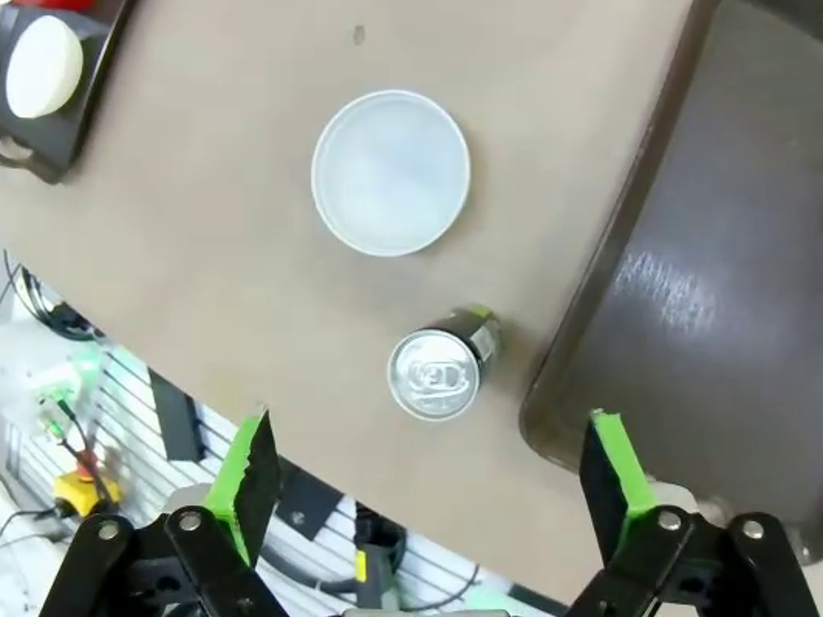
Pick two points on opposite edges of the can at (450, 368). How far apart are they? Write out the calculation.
Real span ≈ 4.9 cm
Opposite edges: (427, 325), (470, 403)
Span in pixels = √((470 - 427)² + (403 - 325)²) = 89 px
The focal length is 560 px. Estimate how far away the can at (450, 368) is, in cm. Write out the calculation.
Distance from the camera = focal length · real span / span in pixels = 560 · 4.9 / 89 = 30.8 cm
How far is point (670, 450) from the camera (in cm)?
36.9
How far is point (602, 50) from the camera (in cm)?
37.0
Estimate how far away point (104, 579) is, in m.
0.075
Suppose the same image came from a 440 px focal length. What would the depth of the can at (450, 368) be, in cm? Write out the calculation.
Distance from the camera = focal length · real span / span in pixels = 440 · 4.9 / 89 = 24.2 cm
